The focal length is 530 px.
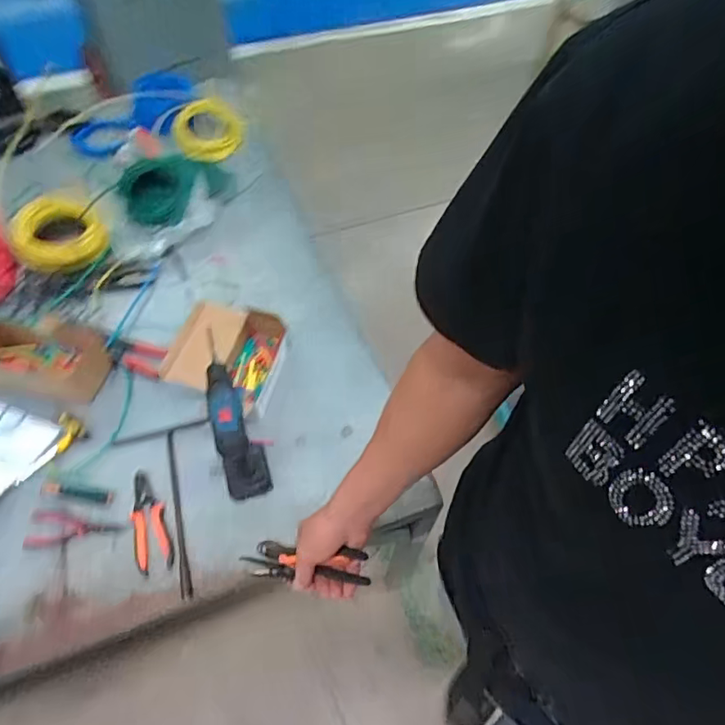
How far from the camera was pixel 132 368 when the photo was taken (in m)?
1.010

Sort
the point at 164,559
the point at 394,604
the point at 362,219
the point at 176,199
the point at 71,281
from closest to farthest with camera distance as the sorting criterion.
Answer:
the point at 164,559, the point at 71,281, the point at 176,199, the point at 394,604, the point at 362,219

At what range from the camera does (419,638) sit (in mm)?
1350

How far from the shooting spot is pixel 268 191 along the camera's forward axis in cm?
140.2

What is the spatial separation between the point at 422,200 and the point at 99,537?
1.962m

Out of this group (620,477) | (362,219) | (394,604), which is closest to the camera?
(620,477)

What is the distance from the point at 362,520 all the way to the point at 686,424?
37.8cm

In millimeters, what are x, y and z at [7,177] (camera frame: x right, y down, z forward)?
(-907, -474, 1364)

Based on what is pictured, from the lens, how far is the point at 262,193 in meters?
1.388

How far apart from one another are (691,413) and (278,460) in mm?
714

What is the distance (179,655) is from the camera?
1.214m

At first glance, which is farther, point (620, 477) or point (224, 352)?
point (224, 352)

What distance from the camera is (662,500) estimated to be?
232mm

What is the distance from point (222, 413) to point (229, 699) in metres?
0.828

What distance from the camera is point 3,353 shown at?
38.04 inches

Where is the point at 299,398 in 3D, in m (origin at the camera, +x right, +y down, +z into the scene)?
(-0.113, 0.065, 0.946)

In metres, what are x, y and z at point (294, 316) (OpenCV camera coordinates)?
(-0.139, -0.094, 1.087)

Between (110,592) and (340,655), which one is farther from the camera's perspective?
(340,655)

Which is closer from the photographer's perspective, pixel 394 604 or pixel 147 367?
pixel 147 367

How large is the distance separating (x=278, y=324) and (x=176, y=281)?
26.3cm

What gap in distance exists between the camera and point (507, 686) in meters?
0.498

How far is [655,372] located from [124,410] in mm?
897

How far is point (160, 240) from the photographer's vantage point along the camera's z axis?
1203 mm
